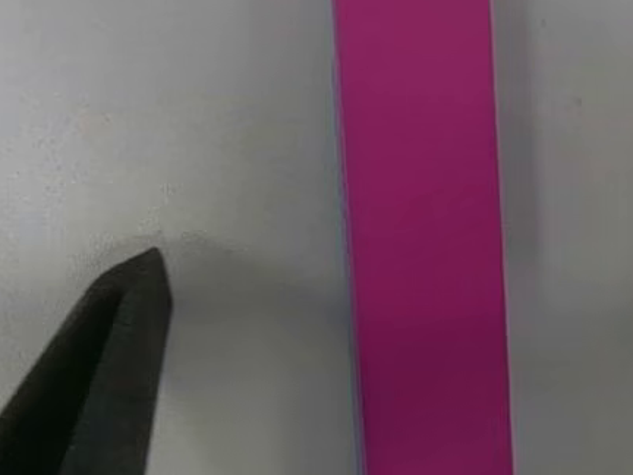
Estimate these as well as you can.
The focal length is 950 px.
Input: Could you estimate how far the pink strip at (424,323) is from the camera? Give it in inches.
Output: 4.7 inches
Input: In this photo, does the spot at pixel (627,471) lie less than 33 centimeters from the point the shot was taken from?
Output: Yes
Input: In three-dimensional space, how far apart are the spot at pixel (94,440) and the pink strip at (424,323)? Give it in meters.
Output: 0.048 meters
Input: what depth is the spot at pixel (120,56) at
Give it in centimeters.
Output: 12.8 centimeters
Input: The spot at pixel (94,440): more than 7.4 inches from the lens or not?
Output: No
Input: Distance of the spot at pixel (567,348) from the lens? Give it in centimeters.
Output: 13.6 centimeters
